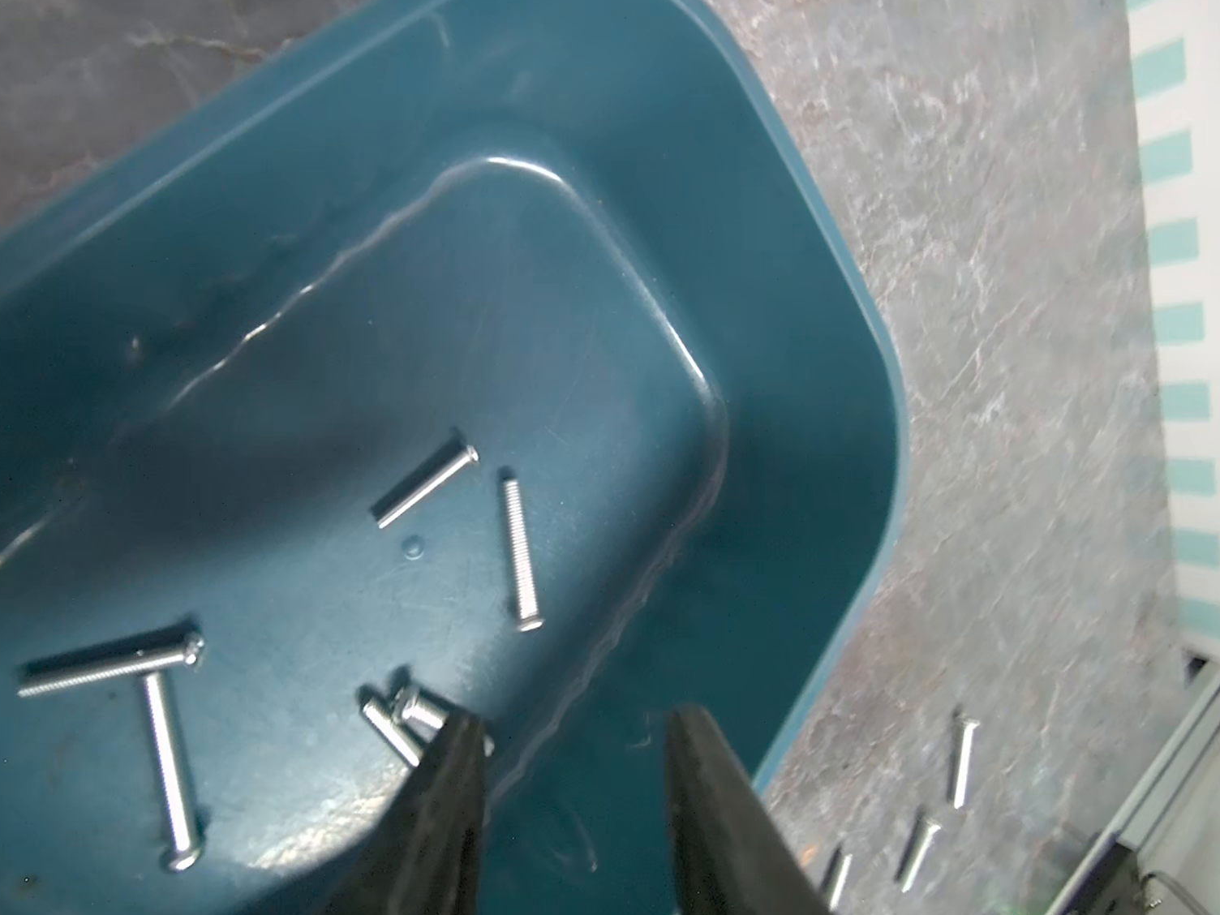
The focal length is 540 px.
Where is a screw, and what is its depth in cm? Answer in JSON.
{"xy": [464, 459], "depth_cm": 15.5}
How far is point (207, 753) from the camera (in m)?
0.128
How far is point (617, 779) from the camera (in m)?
0.147
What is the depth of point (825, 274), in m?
0.145
